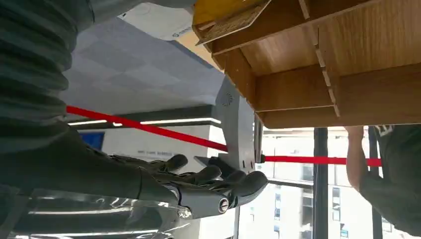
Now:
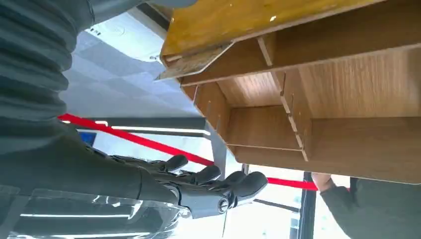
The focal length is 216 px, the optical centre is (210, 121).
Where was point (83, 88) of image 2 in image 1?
[87, 88]
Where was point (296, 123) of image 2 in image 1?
[329, 77]
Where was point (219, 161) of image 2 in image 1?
[231, 144]
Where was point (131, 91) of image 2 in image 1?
[135, 85]
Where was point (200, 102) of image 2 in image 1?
[230, 70]
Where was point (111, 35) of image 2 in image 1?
[136, 14]
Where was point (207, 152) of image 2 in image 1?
[218, 137]
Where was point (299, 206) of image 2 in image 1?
[311, 183]
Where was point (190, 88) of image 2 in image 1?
[221, 56]
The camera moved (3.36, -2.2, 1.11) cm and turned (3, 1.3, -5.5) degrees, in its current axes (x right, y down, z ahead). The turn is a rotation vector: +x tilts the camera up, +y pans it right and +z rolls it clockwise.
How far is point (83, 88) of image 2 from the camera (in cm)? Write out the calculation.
In image 1: (87, 88)
Lens distortion: small
With the camera's turn undone = (87, 88) rotated by (-3, -1.3, 5.5) degrees = (85, 87)
Shift in x = 85 - 83 = 2 px, too small to triangulate
Estimated depth ≈ 319.2 cm
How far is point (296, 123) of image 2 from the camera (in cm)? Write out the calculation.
In image 1: (329, 77)
Lens distortion: small
With the camera's turn undone = (329, 77) rotated by (-3, -1.3, 5.5) degrees = (325, 100)
Shift in x = 325 - 296 = 29 px
Pixels from centre = 325 - 210 = 115 px
Depth = (focal length × move right - pixels from centre × move ahead) / shift = (216 × 3.36 - 115 × 1.11) / 29 = (725.76 - 127.65) / 29 = 598.11 / 29 = 20.6 cm
